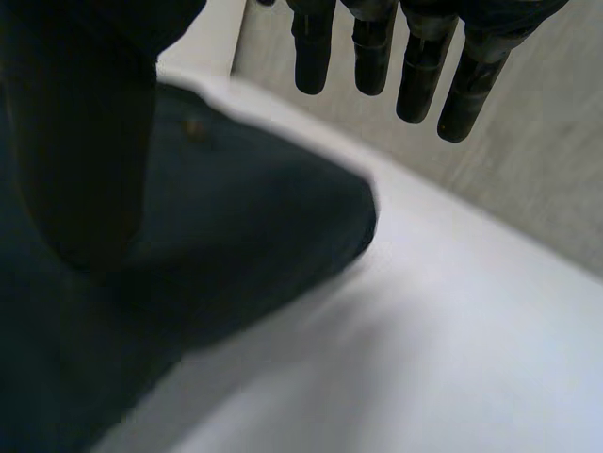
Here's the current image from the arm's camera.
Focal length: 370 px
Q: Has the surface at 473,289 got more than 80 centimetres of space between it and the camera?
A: No
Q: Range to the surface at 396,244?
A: 43 centimetres
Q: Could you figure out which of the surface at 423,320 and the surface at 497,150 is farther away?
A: The surface at 497,150
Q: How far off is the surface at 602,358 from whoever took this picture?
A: 35 centimetres
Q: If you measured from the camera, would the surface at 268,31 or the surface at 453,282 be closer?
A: The surface at 453,282
